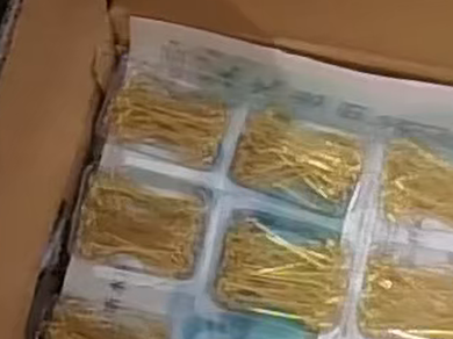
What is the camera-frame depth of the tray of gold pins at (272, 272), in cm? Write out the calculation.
Edges: (219, 257), (345, 288)
True size across the view ~ 7.6 cm
Size in the image = sqrt((345 - 219)**2 + (288 - 257)**2) = 130 px
Focal length ~ 860 px
Depth = focal length * true size / size in the image = 860 * 7.6 / 130 = 50.3 cm
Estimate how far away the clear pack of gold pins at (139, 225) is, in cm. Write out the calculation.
Edges: (76, 212), (201, 242)
True size across the view ~ 7.6 cm
Size in the image = sqrt((201 - 76)**2 + (242 - 212)**2) = 129 px
Depth = focal length * true size / size in the image = 860 * 7.6 / 129 = 50.7 cm
